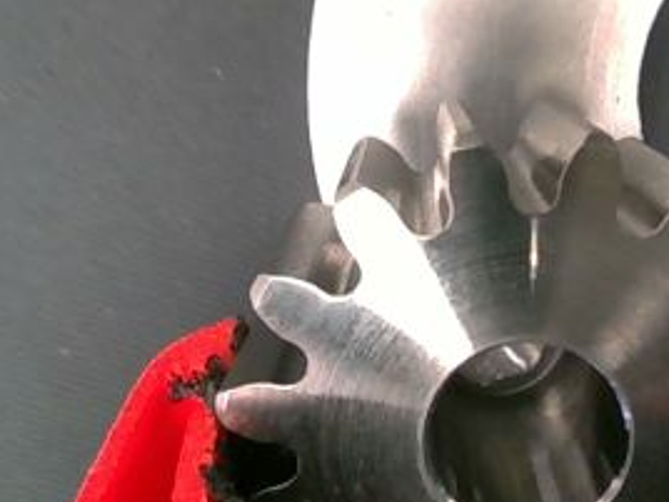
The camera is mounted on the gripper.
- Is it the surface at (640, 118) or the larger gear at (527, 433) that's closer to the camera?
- The larger gear at (527, 433).
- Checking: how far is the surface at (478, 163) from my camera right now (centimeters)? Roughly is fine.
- About 7 cm.
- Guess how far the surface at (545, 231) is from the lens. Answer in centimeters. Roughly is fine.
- About 7 cm.
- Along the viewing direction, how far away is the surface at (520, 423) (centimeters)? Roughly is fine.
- About 8 cm.
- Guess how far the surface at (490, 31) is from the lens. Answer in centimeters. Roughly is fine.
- About 12 cm.
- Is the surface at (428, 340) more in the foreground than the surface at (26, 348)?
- Yes.
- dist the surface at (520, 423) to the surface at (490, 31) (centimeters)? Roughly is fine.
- About 6 cm.
